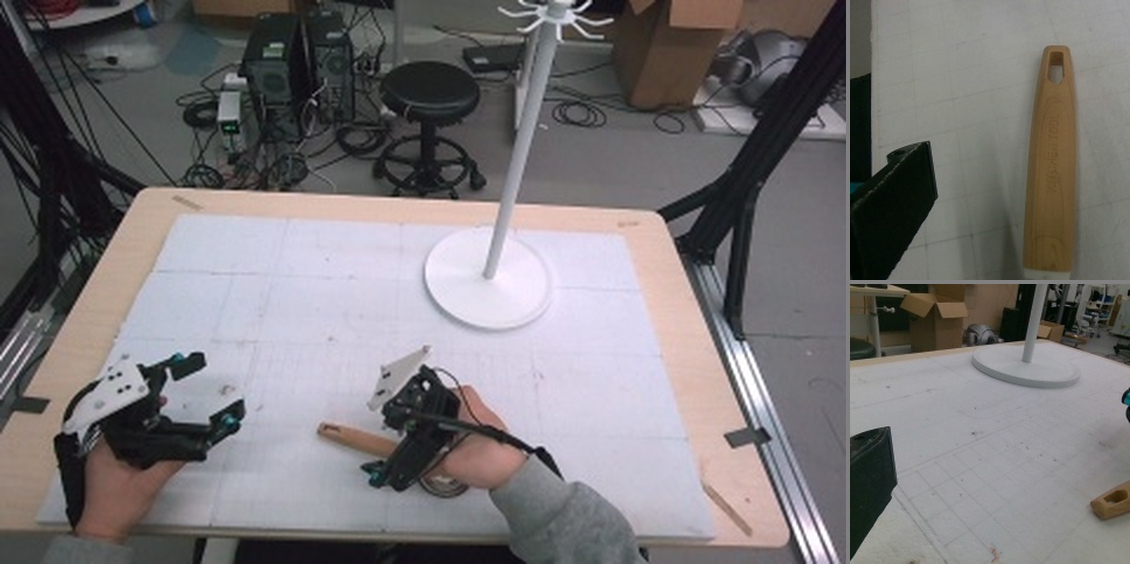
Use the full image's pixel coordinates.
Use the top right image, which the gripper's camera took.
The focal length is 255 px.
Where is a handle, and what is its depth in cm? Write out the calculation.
Location: (1050, 162)
Endpoints: (1028, 162), (1076, 163)
Span in pixels = sqrt((1076 - 1028)^2 + (163 - 162)^2) = 48 px
True span: about 2.2 cm
Distance from the camera = focal length * true span / span in pixels = 255 * 2.2 / 48 = 11.7 cm
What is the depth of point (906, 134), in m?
0.147
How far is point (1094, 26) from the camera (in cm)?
16.4
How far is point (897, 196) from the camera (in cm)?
7.2
